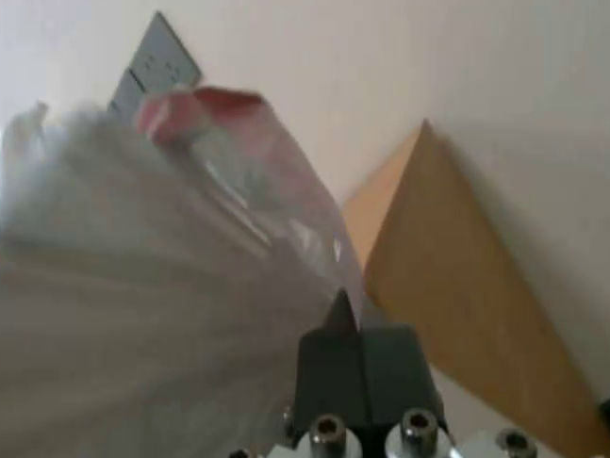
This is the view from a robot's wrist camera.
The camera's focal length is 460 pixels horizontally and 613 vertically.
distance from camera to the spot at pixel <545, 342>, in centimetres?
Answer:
55.6 centimeters
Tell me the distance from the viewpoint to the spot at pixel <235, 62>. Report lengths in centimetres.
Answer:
65.7 centimeters
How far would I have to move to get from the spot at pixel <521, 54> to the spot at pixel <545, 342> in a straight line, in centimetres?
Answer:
26.2 centimeters
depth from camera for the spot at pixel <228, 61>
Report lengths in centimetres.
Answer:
65.9 centimeters
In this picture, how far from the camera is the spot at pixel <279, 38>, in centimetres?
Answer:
62.5 centimeters
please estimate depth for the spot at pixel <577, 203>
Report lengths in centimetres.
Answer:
55.9 centimeters
